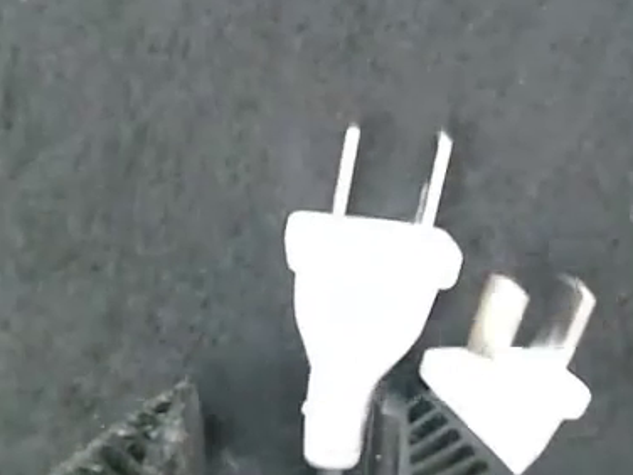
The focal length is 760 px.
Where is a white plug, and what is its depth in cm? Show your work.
Location: (512, 394)
Edges: (478, 308), (581, 412)
Size in the image = √((581 - 478)² + (412 - 308)²) = 146 px
True size ≈ 2.3 cm
Distance from the camera = focal length · true size / size in the image = 760 · 2.3 / 146 = 12.0 cm
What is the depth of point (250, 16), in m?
0.105
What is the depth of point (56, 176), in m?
0.111
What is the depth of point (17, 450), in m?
0.126
